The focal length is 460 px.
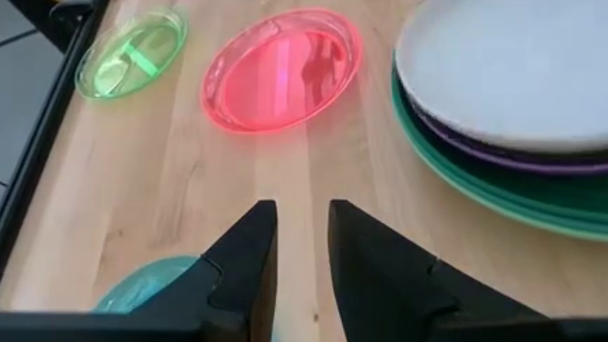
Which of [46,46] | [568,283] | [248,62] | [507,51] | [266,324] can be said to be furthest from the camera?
[46,46]

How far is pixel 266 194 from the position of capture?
37.0 centimetres

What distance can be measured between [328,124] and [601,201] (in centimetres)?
20.5

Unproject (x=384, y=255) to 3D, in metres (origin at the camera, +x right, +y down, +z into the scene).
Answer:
(0.013, 0.014, 0.077)

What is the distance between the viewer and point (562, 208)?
245 millimetres

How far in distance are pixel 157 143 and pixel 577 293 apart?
36.0 cm

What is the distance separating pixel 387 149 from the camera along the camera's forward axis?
35.9 cm

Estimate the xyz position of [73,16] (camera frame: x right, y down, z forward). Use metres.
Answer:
(-0.338, -0.227, 0.624)

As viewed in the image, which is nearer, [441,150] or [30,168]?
[441,150]

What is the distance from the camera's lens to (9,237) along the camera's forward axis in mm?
428

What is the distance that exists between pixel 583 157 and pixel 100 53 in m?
0.54

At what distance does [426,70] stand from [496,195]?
10.6 centimetres

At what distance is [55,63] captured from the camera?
231.5 cm

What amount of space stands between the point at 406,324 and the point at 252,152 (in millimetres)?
343

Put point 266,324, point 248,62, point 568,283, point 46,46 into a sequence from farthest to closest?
point 46,46 > point 248,62 > point 568,283 > point 266,324

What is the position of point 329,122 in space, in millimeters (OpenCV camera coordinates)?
(21, -42, 391)

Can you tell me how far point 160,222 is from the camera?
15.25 inches

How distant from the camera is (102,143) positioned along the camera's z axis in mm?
473

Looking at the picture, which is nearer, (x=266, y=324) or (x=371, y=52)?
(x=266, y=324)

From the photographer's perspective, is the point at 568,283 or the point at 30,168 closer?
the point at 568,283

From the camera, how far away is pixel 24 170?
469 millimetres

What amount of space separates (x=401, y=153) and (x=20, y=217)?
381 millimetres

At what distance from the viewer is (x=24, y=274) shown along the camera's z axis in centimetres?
40.2
